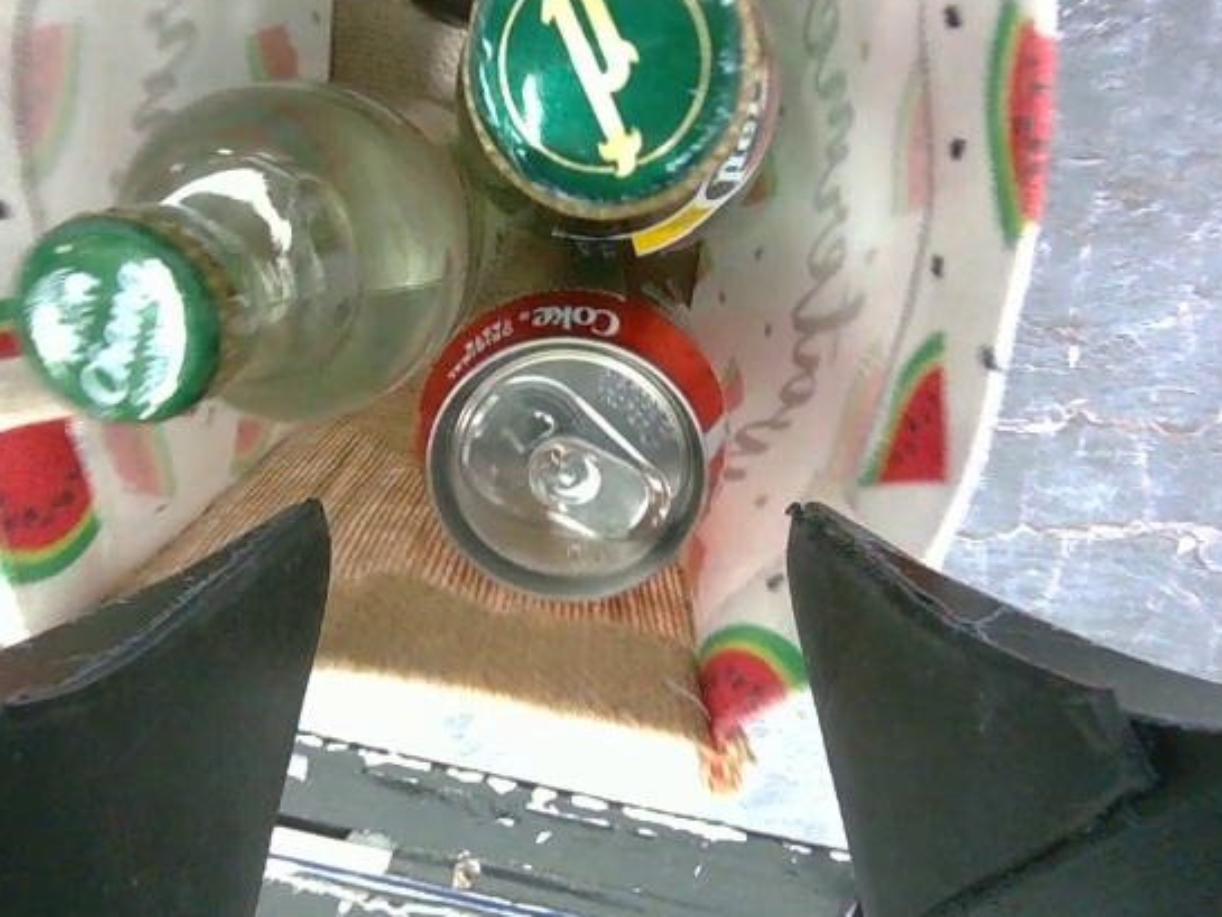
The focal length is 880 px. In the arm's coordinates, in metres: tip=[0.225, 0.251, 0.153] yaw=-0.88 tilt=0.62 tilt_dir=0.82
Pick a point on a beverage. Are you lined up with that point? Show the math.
Beverage: at (281, 263)
Spot straight below the gripper: (565, 498)
Error right in the picture ≈ -0.040 m
Error up in the picture ≈ 0.046 m
Picture right, in the arm's axes = (cos(yaw), sin(yaw)) = (cos(-0.88), sin(-0.88)) = (0.637, -0.771)
Picture up, in the arm's axes = (-sin(yaw), cos(yaw)) = (0.771, 0.637)
Move = error right × picture right + error up × picture up = -0.040 × (0.637, -0.771) + 0.046 × (0.771, 0.637) = (0.010, 0.060) m
Goal = tip + move = (0.225, 0.251) + (0.010, 0.060) = (0.235, 0.311) m
Distance to move = √(0.010² + 0.060²) = 0.061 m
Lined up (within 0.02 m)? 0.061 ≥ 0.02, so no
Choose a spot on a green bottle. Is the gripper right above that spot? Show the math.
Green bottle: at (619, 72)
Spot straight below the gripper: (565, 498)
Error right in the picture ≈ 0.011 m
Error up in the picture ≈ 0.066 m
Picture right, in the arm's axes = (cos(yaw), sin(yaw)) = (cos(-0.88), sin(-0.88)) = (0.637, -0.771)
Picture up, in the arm's axes = (-sin(yaw), cos(yaw)) = (0.771, 0.637)
Move = error right × picture right + error up × picture up = 0.011 × (0.637, -0.771) + 0.066 × (0.771, 0.637) = (0.058, 0.034) m
Goal = tip + move = (0.225, 0.251) + (0.058, 0.034) = (0.283, 0.285) m
Distance to move = √(0.058² + 0.034²) = 0.067 m
Lined up (within 0.02 m)? 0.067 ≥ 0.02, so no
